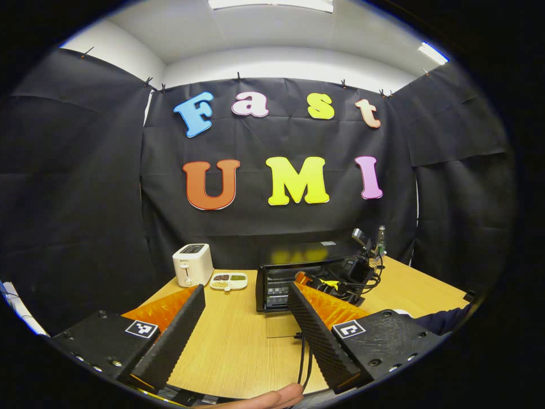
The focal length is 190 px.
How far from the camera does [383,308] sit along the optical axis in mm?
375

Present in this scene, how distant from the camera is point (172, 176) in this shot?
2.755 feet

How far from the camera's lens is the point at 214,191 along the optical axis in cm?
88.3

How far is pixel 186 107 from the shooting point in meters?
0.869

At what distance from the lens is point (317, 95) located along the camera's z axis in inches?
38.51

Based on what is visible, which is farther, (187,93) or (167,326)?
(187,93)

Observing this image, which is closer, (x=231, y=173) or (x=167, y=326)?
(x=167, y=326)

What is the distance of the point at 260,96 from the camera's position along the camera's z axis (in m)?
0.932

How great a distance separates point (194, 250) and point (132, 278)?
1.470ft

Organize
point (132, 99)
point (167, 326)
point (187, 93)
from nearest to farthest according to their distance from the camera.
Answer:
point (167, 326)
point (132, 99)
point (187, 93)

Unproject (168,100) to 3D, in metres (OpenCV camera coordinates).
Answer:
(-0.643, -0.787, 0.852)

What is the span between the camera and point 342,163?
37.90 inches

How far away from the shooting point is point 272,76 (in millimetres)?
1021

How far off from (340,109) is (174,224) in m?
1.275

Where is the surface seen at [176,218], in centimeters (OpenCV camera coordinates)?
(-49.0, 8.1, 83.9)

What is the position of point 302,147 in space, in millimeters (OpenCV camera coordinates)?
(173, -354, 944)

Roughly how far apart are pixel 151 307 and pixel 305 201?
88.3cm

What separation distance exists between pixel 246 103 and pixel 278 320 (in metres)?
1.175

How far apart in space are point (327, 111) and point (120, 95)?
125.8 cm

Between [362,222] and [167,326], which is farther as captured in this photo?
[362,222]

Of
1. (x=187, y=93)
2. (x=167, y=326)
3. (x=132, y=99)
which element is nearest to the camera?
(x=167, y=326)

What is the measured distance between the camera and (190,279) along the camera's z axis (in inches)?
21.63

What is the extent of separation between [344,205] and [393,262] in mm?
434
